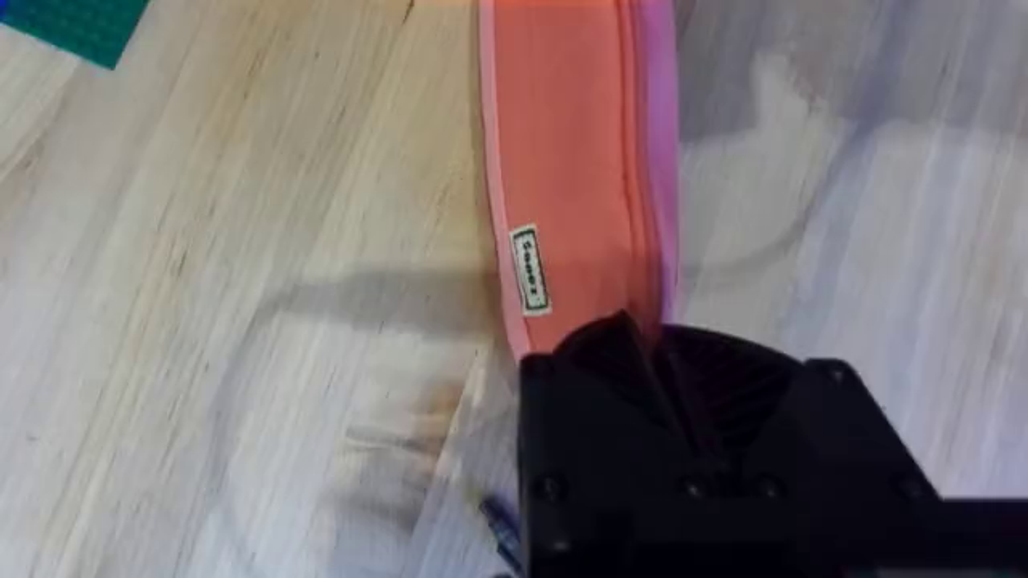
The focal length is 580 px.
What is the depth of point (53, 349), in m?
0.269
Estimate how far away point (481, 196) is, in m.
0.288
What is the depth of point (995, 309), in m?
0.301
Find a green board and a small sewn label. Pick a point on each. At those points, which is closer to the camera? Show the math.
Green board: at (87, 26), depth ~ 28.1 cm
Small sewn label: at (537, 305), depth ~ 23.6 cm
Comparison: 23.6 < 28.1
Answer: small sewn label
